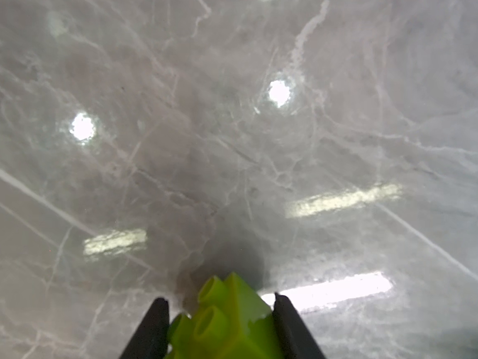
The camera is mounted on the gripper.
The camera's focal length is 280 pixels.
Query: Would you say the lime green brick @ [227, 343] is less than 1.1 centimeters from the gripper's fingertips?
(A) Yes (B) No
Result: B
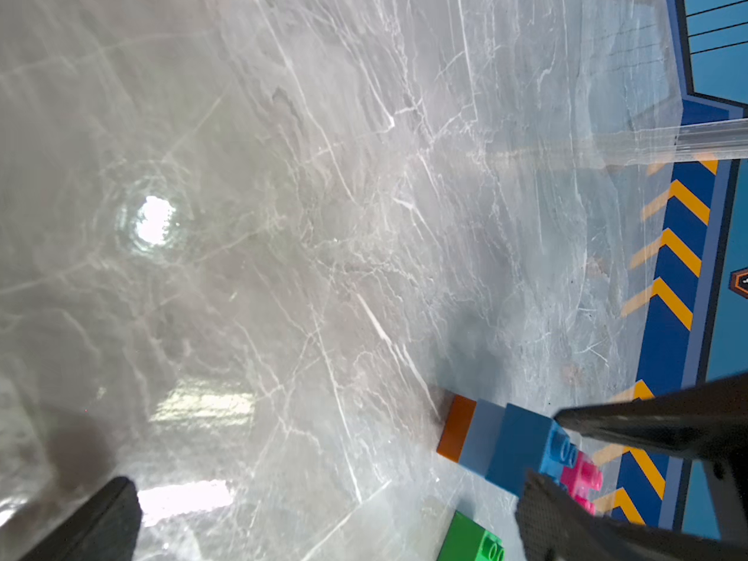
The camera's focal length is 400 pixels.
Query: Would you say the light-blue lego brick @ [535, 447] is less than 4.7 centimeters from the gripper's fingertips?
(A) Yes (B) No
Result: B
